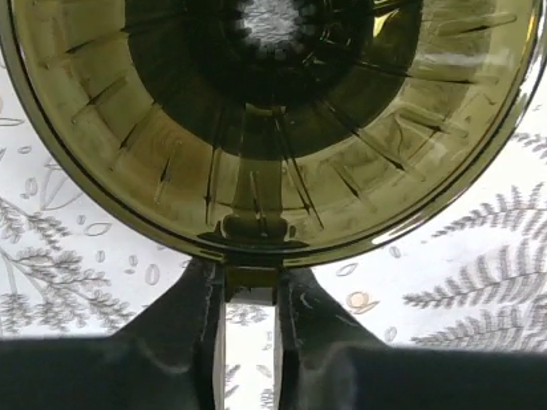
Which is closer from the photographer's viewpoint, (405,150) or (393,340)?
(405,150)

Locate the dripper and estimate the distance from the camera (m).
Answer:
(276, 63), 0.164 m

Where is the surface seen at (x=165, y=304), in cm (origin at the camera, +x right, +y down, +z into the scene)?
(-2.0, 1.8, 9.6)

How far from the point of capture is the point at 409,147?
0.412 ft

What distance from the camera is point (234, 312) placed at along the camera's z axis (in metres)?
0.21

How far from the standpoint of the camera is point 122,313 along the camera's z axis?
0.683ft

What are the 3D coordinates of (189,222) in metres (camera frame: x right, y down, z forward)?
(-0.019, 0.004, 0.119)

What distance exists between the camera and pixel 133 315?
20.9 centimetres

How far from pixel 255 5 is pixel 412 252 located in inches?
4.30

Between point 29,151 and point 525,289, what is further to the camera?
point 525,289

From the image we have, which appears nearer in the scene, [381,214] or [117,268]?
[381,214]

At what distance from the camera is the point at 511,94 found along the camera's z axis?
0.363 ft

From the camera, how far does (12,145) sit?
0.18 metres

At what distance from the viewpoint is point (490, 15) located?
11.6 cm

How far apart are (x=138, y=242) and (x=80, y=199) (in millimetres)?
27

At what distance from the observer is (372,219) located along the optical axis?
11.9 centimetres

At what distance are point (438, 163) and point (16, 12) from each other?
94mm

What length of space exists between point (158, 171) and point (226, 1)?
0.07 metres
